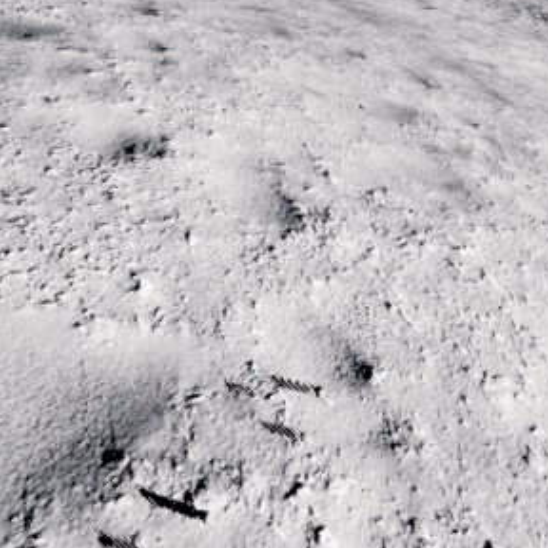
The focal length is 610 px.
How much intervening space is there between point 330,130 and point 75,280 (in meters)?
3.54

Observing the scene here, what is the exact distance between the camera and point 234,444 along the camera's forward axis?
94.1 inches

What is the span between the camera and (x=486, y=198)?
5.77m

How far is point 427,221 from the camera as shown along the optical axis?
483cm

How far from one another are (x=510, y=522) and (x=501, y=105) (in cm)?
855

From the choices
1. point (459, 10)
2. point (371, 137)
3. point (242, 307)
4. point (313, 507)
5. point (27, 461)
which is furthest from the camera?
point (459, 10)

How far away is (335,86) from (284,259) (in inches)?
154

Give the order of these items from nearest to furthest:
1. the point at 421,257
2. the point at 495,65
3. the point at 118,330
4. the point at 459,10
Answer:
the point at 118,330, the point at 421,257, the point at 495,65, the point at 459,10

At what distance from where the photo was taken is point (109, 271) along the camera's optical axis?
2.87 m

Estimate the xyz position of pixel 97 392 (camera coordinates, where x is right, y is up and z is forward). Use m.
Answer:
(-0.68, -0.46, 2.29)

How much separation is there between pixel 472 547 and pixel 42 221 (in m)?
2.35

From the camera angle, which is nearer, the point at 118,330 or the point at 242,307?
the point at 118,330

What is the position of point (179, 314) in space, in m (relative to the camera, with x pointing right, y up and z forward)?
(-0.45, -0.19, 2.84)

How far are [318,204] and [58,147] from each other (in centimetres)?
183

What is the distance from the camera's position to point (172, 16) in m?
7.00

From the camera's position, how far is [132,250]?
10.1 feet

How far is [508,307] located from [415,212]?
41.4 inches

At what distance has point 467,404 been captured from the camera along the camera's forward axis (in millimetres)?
3212

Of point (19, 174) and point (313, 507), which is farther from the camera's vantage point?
point (19, 174)

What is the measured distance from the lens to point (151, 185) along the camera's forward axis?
12.0ft

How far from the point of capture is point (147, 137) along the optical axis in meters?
4.14

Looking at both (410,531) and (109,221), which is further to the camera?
(109,221)

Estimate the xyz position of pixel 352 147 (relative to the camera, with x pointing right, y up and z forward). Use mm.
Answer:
(665, 1135, 5527)
